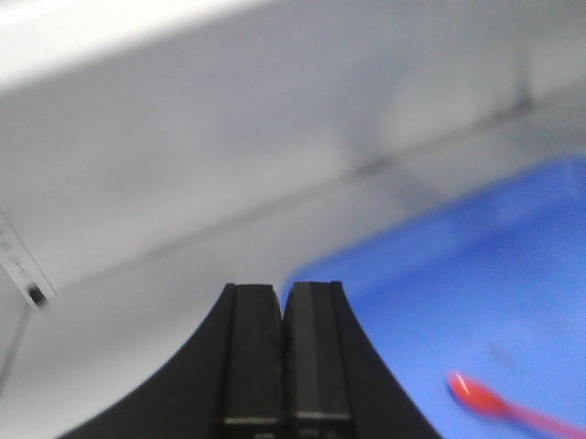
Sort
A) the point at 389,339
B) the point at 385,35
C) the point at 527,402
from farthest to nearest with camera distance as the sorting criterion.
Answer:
the point at 385,35
the point at 389,339
the point at 527,402

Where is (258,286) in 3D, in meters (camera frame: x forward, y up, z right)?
(0.113, -0.022, -0.006)

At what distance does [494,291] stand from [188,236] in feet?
1.16

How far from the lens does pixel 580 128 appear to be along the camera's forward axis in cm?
52.4

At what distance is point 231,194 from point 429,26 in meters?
0.31

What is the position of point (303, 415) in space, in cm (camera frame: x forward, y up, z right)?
(7.2, -3.4, 0.3)

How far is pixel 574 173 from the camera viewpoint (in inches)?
16.54

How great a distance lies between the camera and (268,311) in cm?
10.1

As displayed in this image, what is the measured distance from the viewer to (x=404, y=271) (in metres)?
0.39

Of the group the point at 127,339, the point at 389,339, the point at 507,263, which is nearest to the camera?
the point at 389,339

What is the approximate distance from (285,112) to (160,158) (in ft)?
0.51

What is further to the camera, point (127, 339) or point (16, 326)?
point (16, 326)

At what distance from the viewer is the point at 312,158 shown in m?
0.57

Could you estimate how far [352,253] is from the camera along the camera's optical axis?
0.39 metres

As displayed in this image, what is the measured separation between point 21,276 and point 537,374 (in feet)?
1.69

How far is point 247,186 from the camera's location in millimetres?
561

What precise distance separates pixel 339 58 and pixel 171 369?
1.635 ft

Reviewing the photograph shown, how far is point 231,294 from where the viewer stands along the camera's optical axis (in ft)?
0.35

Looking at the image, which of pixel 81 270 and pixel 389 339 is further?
pixel 81 270

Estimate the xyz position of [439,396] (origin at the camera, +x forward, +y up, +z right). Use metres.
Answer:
(0.288, -0.125, 0.099)

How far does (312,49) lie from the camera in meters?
0.52

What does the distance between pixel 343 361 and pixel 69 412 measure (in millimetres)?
366

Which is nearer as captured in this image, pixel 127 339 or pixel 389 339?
pixel 389 339
